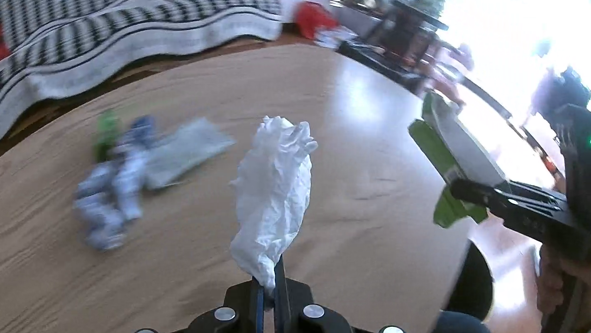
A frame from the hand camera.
Would a leftward swipe starting at the crumpled white tissue at (274, 196), as seen by the camera, head toward the green scrap at (106, 130)? Format: JSON
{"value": "yes"}
Which appears later when sweeping across the photo from left to right, the crumpled white tissue at (274, 196) or the flat grey packet at (185, 151)? Format: JSON
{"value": "the crumpled white tissue"}
If this photo were flipped upside down, would the green scrap at (106, 130) appear below the crumpled white tissue at (274, 196)? Format: JSON
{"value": "yes"}
